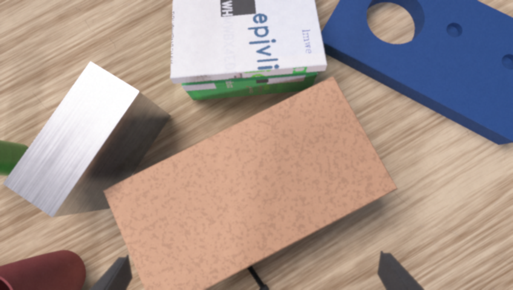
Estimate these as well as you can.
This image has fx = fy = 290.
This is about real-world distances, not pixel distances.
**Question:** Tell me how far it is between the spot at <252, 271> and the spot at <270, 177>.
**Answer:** 7.3 centimetres.

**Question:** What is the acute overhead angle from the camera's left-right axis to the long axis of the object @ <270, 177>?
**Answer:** 27°.

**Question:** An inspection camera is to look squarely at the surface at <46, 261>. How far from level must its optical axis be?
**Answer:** 2°.

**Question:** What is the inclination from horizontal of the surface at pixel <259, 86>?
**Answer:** 90°.

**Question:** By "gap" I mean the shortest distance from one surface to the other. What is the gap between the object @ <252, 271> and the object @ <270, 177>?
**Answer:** 0.5 centimetres.

